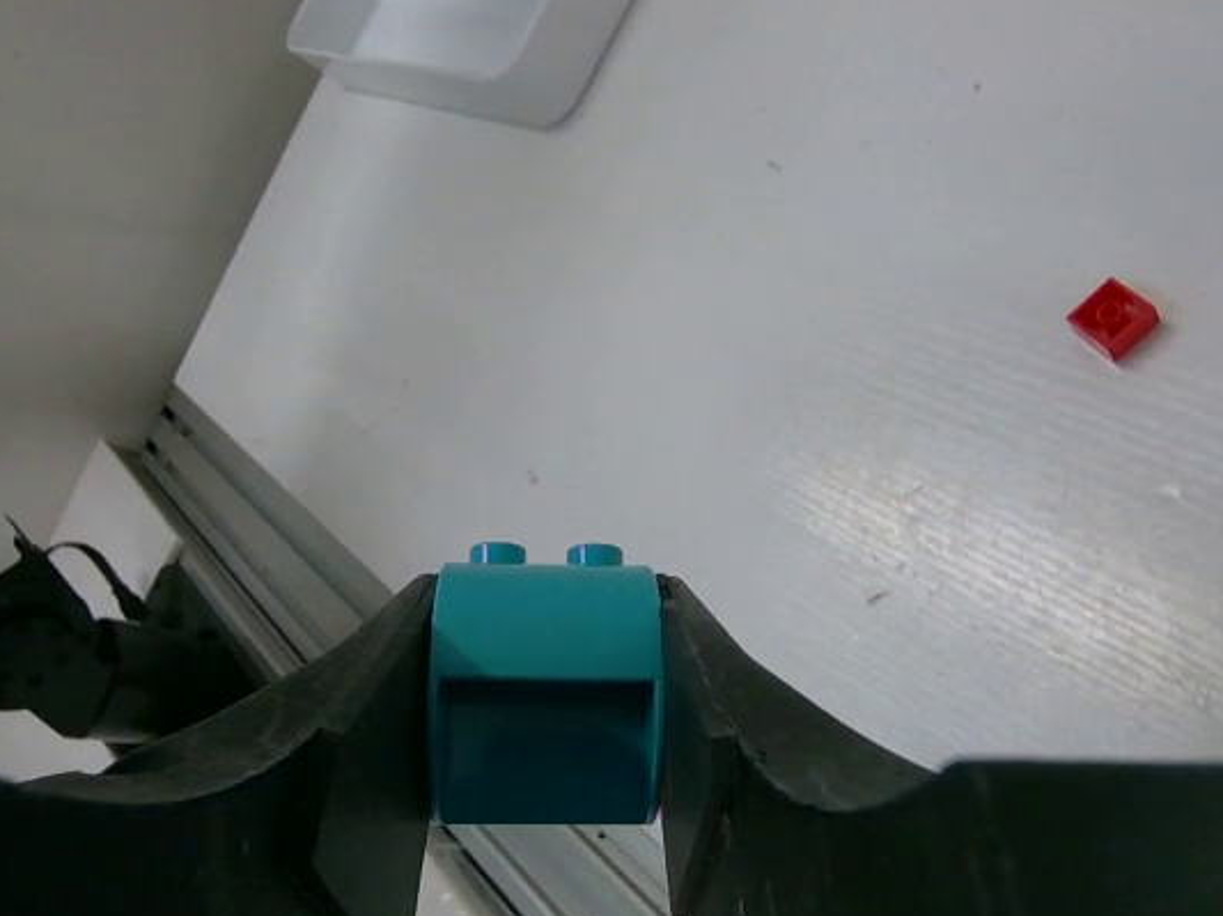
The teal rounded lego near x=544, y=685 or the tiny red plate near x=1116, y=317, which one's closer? Going with the teal rounded lego.
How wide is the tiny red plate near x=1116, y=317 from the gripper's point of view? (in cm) Approximately 1.9 cm.
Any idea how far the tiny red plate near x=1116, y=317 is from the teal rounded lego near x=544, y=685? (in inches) Best guess: 8.3 in.
